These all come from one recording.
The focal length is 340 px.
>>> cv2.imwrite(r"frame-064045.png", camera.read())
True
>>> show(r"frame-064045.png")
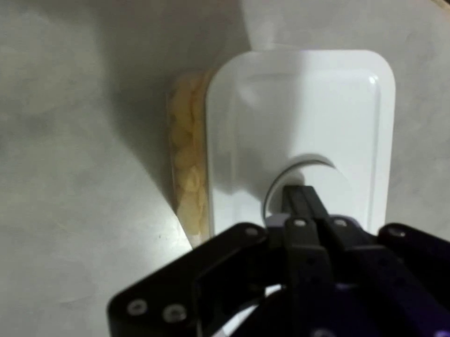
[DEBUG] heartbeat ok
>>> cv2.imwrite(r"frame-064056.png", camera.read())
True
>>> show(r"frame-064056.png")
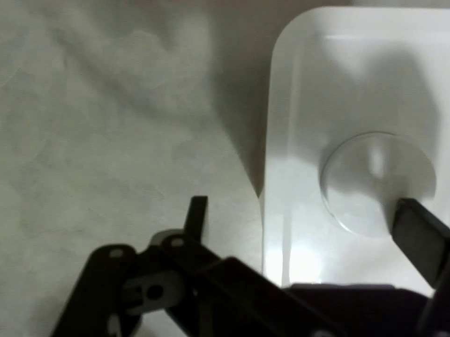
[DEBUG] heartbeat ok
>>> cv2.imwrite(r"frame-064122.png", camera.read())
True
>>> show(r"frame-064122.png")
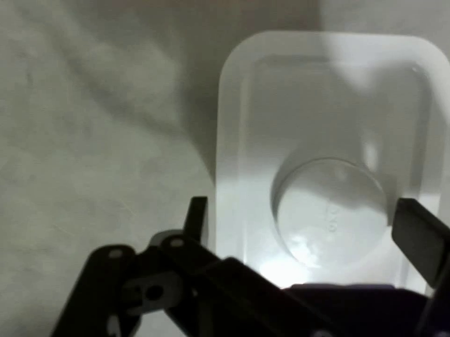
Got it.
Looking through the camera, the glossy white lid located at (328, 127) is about 156mm away.
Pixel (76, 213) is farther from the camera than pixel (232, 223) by 179mm.
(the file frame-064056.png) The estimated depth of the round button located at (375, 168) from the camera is 159mm.
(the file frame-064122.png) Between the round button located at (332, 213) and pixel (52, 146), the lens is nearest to the round button located at (332, 213).
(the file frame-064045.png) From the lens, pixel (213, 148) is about 161mm away.
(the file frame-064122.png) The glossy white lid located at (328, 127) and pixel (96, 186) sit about 252mm from each other.
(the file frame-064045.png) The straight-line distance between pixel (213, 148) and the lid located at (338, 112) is 68mm.
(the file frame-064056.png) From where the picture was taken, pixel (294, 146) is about 164mm away.
